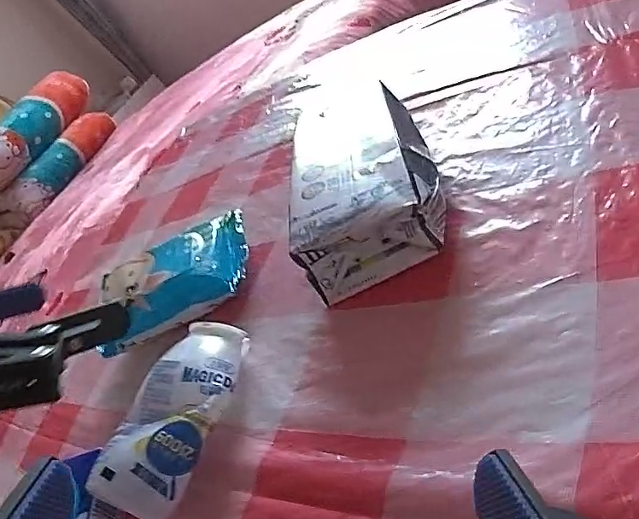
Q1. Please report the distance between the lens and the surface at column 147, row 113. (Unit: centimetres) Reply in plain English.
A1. The camera sees the surface at column 147, row 113 at a depth of 180.8 centimetres.

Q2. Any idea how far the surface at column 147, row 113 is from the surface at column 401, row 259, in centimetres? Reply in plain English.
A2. Between the surface at column 147, row 113 and the surface at column 401, row 259, the distance is 181.1 centimetres.

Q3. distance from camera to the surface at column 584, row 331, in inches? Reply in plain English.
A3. The surface at column 584, row 331 has a depth from the camera of 5.7 inches.

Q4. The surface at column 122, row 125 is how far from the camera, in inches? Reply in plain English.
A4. The camera is separated from the surface at column 122, row 125 by 83.7 inches.

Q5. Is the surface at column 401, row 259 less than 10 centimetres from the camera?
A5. nope

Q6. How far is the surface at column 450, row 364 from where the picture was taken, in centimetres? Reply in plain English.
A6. The distance between the lens and the surface at column 450, row 364 is 16.8 centimetres.

